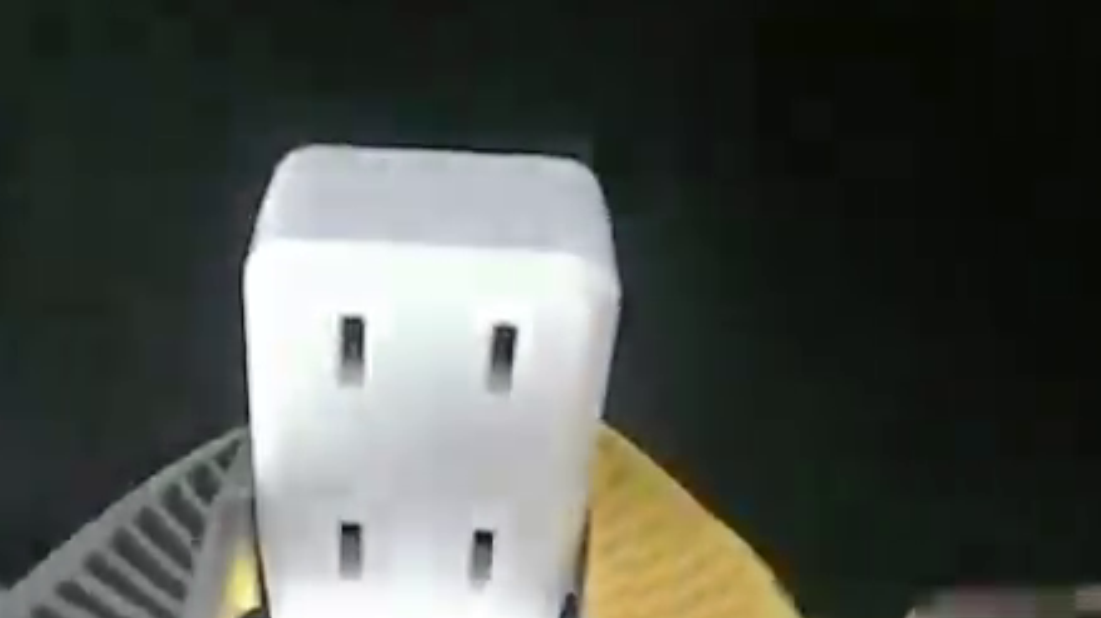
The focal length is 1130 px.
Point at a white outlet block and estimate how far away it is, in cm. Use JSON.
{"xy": [433, 292], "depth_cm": 10.4}
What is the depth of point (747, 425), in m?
0.21
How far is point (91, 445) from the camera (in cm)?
23.9
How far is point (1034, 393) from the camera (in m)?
0.20
